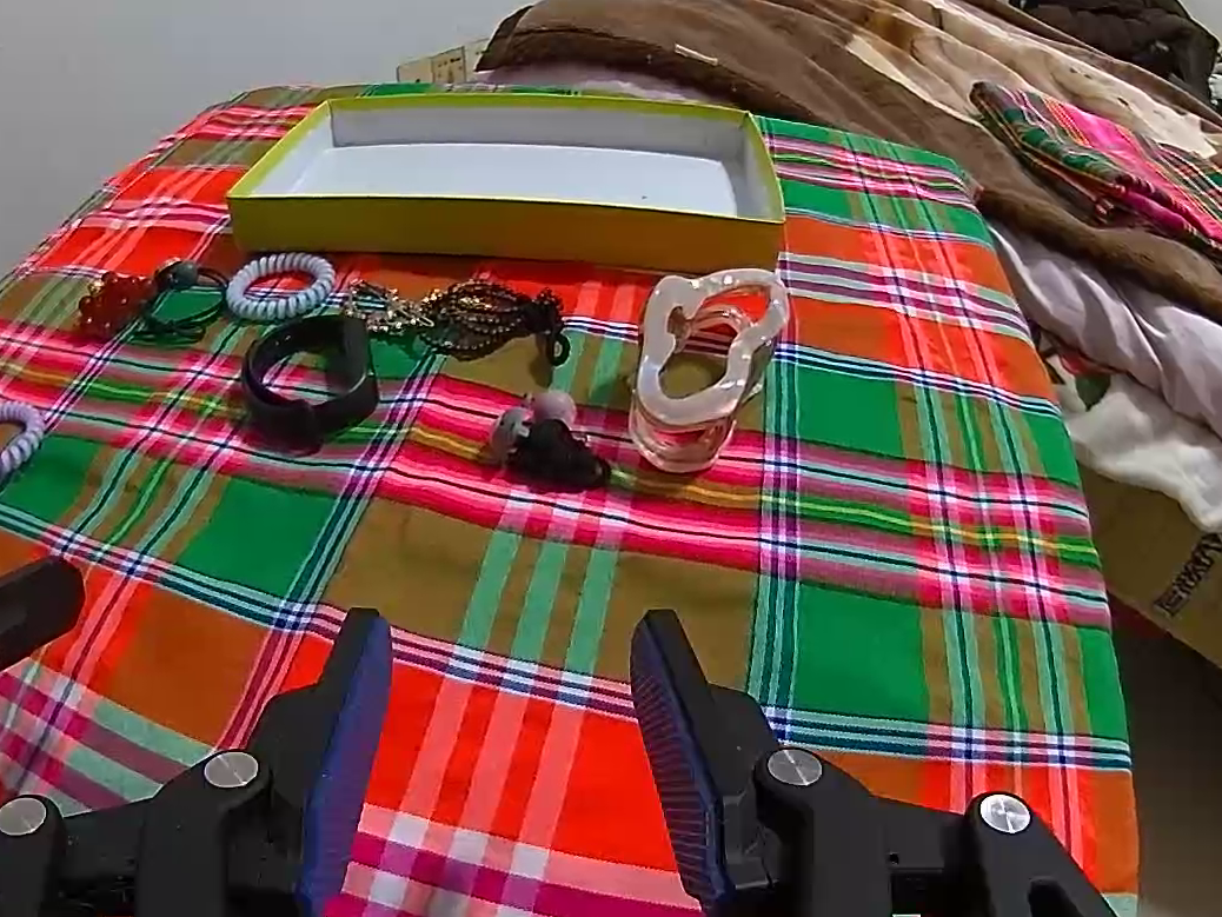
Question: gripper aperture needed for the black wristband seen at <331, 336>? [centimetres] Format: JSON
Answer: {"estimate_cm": 5.0}

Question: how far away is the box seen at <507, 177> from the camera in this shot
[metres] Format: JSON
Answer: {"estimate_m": 0.404}

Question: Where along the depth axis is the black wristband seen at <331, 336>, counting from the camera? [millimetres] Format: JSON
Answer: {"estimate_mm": 300}

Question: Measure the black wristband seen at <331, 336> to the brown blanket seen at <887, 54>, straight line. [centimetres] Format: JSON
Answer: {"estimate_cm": 75.2}

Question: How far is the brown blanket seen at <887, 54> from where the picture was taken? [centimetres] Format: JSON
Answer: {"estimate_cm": 66.4}

